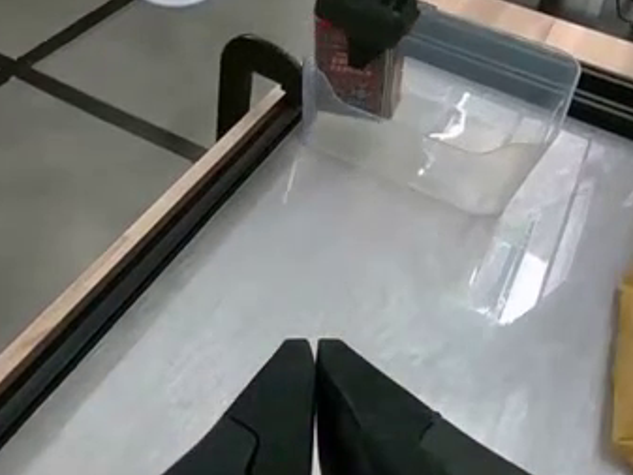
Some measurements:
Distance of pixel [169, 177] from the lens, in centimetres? 164.3 cm
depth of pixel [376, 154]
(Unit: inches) 20.7 in
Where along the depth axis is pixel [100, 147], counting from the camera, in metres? 1.694 m
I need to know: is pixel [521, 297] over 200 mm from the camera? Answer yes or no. yes
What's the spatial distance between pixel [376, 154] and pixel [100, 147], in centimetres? 135.7 cm
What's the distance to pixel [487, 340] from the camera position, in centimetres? 41.4 cm
